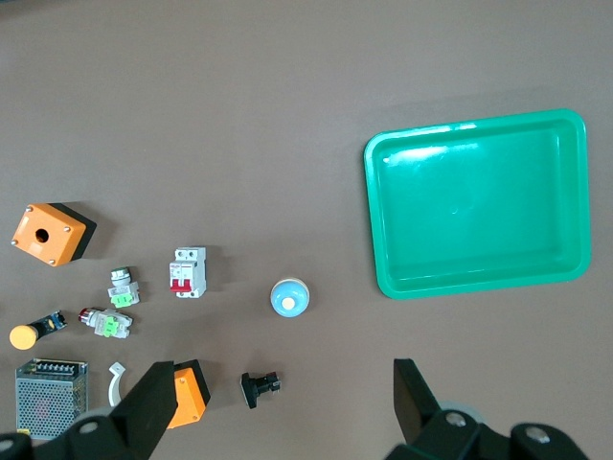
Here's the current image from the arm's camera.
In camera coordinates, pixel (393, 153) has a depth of 23.3 in.
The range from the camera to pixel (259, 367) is 25.3 in.
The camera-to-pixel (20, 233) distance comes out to 22.3 in.
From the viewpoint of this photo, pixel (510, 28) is 22.2 in away.
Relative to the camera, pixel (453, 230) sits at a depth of 23.7 in.
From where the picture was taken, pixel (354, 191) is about 23.7 in away.
